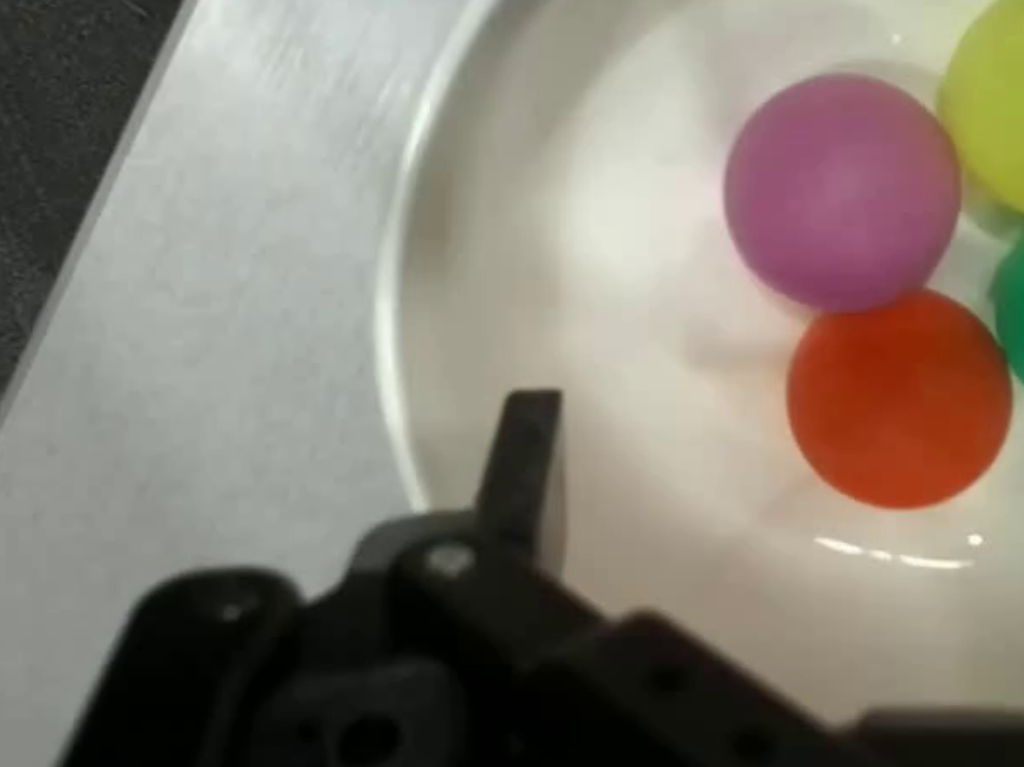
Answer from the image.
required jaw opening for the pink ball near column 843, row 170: 4.0 cm
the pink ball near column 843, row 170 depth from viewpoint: 20.8 cm
